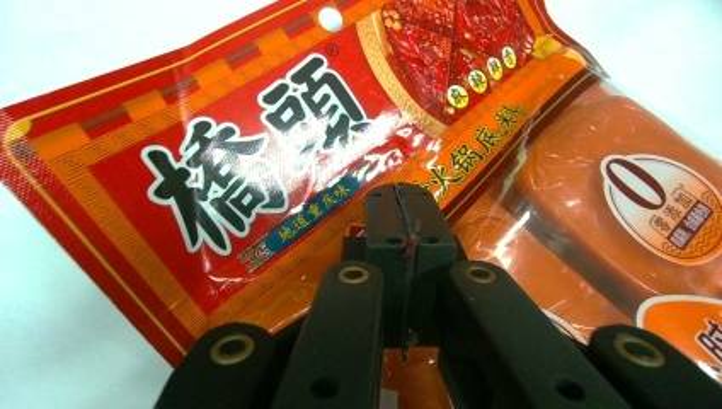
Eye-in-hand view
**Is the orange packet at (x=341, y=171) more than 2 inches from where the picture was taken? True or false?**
true

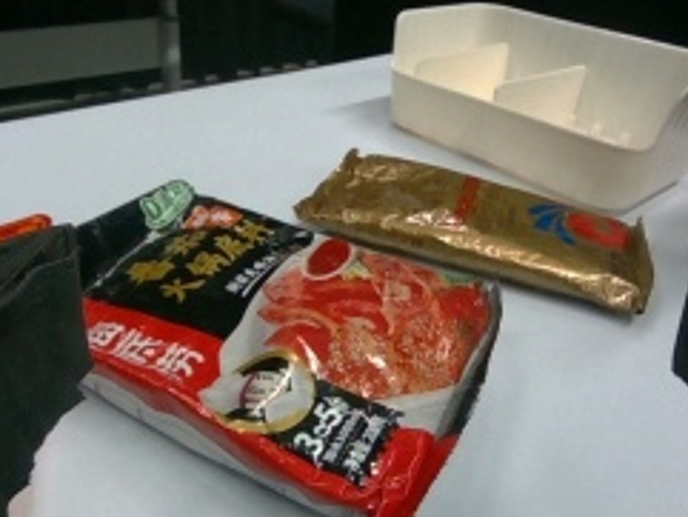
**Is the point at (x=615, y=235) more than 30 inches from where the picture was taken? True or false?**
false

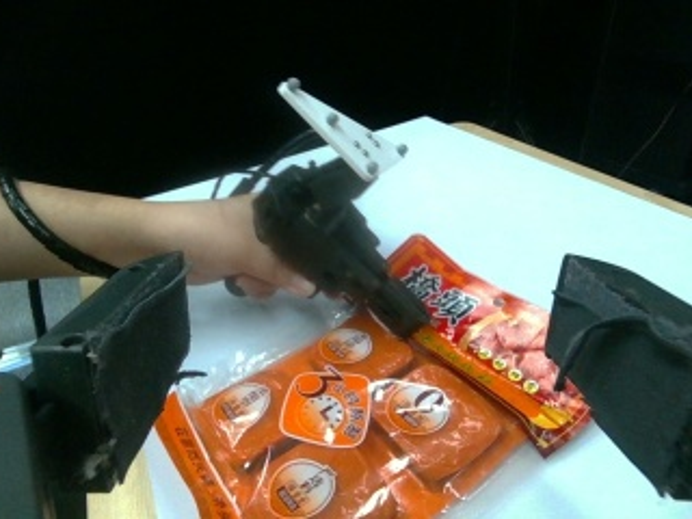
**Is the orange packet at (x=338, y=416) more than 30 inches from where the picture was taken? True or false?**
false

